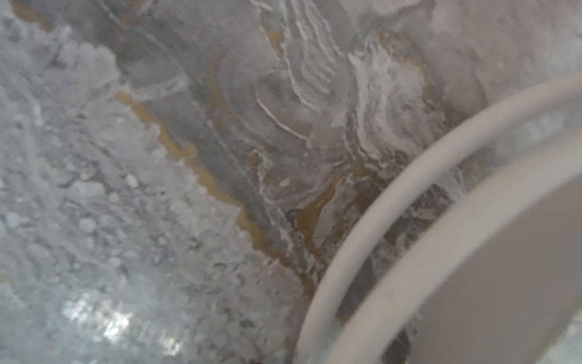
1. Estimate depth: point 56,257.
(A) 97 mm
(B) 196 mm
(C) 48 mm
(A)
2. Would you say point 48,301 lies more than 200 mm from where the camera is?
(A) Yes
(B) No
(B)
3. Straight-line distance, point 146,15 to point 157,131?
(A) 49 mm
(B) 103 mm
(C) 23 mm
(D) 11 mm
(C)
4. What is the distance between the camera and point 157,131?
(A) 182 mm
(B) 45 mm
(C) 91 mm
(D) 365 mm
(C)
5. Depth to point 198,16, please.
(A) 86 mm
(B) 350 mm
(C) 704 mm
(D) 174 mm
(A)
6. Give the 3D distance separating point 56,257 and point 198,16.
(A) 194 mm
(B) 107 mm
(C) 32 mm
(D) 59 mm
(D)
7. In this picture, how far from the camera is point 234,52?
(A) 88 mm
(B) 55 mm
(A)
8. Quick one: depth of point 146,15?
(A) 86 mm
(B) 149 mm
(A)
